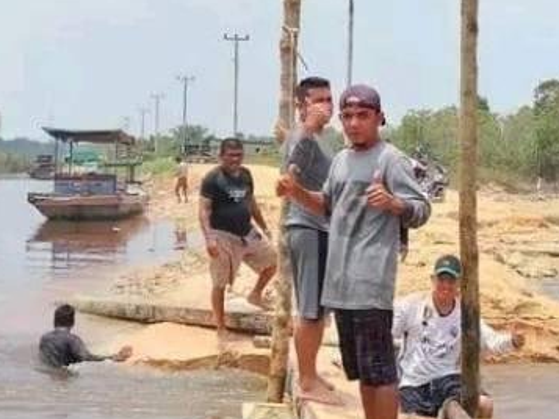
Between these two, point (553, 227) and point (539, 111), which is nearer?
point (553, 227)

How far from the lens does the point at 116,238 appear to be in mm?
28849

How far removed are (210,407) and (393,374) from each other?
145 inches

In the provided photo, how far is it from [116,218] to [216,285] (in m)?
24.2

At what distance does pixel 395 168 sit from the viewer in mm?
5058

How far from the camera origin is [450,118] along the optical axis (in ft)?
230

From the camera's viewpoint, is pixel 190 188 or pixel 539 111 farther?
pixel 539 111

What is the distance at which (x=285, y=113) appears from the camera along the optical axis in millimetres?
6789

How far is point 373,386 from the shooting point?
513 cm

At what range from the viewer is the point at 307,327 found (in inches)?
248

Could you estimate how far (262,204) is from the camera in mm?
34800

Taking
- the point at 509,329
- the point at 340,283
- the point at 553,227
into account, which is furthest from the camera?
the point at 553,227

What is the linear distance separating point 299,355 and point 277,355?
380mm

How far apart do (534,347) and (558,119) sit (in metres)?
51.6

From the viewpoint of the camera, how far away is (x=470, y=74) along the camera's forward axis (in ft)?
24.0

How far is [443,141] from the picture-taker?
66.7m

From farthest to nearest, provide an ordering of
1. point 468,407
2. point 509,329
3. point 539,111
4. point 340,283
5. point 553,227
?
point 539,111 → point 553,227 → point 509,329 → point 468,407 → point 340,283

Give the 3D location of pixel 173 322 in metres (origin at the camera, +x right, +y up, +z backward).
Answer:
(-1.07, -1.15, -12.00)

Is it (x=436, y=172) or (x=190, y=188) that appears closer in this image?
(x=436, y=172)

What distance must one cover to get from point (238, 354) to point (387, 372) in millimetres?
5041

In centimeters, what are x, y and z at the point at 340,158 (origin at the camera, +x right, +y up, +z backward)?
(27, 23, -531)

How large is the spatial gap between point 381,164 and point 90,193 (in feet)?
99.7

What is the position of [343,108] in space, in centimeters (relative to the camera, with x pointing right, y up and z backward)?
(28, 44, -514)
